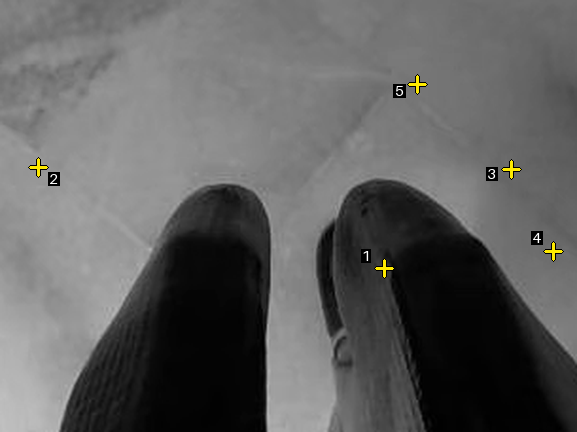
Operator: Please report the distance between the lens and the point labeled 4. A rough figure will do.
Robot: 67 cm.
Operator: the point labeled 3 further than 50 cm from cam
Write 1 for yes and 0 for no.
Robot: 1
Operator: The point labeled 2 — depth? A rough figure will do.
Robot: 67 cm.
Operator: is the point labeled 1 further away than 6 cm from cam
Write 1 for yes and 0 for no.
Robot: 1
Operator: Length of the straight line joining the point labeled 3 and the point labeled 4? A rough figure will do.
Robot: 8 cm.
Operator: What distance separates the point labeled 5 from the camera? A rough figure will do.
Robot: 66 cm.
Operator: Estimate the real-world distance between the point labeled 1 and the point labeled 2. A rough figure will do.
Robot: 64 cm.
